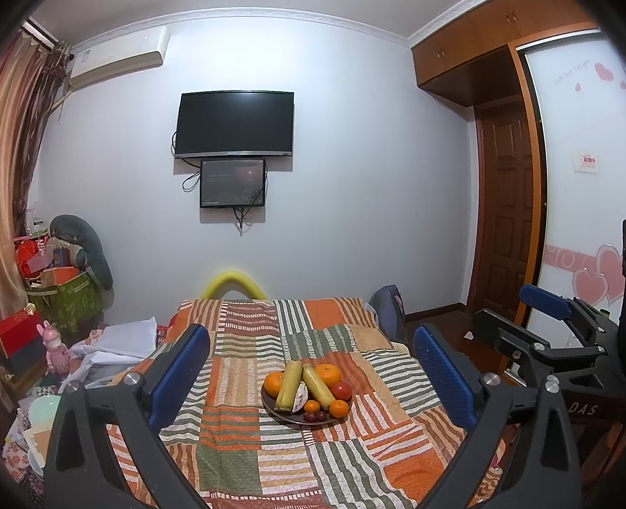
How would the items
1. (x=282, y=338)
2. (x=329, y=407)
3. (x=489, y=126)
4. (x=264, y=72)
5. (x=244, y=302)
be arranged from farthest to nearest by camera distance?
(x=489, y=126)
(x=264, y=72)
(x=244, y=302)
(x=282, y=338)
(x=329, y=407)

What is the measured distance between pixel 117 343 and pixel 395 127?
213.2 centimetres

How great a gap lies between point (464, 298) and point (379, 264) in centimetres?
112.0

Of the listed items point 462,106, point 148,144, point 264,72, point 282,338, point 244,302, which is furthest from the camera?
point 462,106

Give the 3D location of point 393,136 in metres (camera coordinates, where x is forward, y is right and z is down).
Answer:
(1.659, 0.608, -0.886)

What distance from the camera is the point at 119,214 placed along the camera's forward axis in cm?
125.2

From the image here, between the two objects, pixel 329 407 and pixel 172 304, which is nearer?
pixel 329 407

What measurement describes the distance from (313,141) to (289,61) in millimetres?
648

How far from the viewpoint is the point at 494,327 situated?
117mm

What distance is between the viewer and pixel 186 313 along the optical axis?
777 mm

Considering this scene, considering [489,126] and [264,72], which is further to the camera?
[489,126]

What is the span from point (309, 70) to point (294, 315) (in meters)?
1.603

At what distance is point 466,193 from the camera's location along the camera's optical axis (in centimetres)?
195.9

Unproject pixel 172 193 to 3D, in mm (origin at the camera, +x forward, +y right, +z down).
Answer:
(1345, -874, -378)

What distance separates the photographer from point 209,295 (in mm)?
1492

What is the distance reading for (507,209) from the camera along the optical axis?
1588mm

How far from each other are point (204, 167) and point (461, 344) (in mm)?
2183

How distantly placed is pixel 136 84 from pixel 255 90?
90.0cm

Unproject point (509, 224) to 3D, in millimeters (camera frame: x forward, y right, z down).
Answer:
(1581, 1629, -248)

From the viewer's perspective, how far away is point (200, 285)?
4.923 feet

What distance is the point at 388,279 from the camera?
1.874 meters

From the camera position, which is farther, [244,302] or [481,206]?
[481,206]

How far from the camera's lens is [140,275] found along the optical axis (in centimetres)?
136.6
